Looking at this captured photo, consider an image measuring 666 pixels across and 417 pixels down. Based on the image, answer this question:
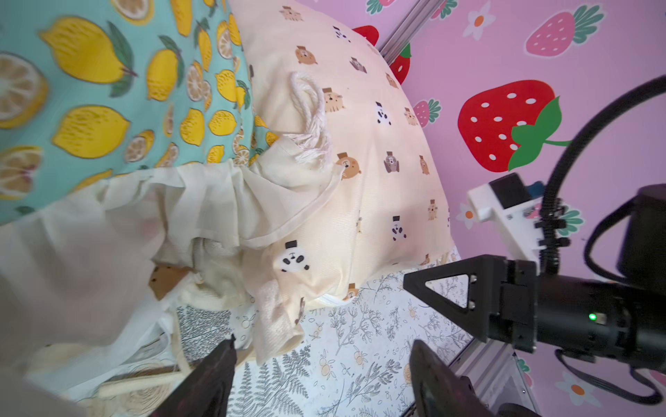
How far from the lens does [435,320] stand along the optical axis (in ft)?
1.415

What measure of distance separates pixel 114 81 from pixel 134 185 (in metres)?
0.062

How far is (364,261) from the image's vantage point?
0.272 meters

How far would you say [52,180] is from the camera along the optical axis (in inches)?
3.87

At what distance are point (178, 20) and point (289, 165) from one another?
13.3 centimetres

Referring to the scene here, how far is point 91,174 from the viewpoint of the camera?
111 millimetres

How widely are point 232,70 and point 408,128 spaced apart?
26.1 cm

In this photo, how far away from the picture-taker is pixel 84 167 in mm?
106

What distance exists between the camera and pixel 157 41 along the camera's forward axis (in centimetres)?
11.4

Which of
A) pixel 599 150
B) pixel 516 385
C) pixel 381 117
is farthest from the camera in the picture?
pixel 516 385

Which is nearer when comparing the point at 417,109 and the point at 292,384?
the point at 292,384

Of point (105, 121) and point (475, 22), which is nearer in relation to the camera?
point (105, 121)

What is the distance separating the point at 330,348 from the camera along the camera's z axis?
1.023 feet

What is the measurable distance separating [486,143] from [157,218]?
61.8 cm

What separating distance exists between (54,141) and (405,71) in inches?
29.00

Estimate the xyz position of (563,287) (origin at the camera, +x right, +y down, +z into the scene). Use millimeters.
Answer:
(188, 53, 184)

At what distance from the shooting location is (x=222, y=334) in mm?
256

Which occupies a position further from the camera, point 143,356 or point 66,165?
point 143,356

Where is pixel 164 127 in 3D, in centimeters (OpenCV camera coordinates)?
(-9.6, -4.9, 13.9)

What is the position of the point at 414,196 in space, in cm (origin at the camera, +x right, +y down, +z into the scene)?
(12.3, -2.4, 32.4)

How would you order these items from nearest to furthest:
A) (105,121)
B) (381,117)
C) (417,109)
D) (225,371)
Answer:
(225,371)
(105,121)
(381,117)
(417,109)

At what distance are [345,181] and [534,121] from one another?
45.3cm

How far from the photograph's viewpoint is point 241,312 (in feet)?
0.894
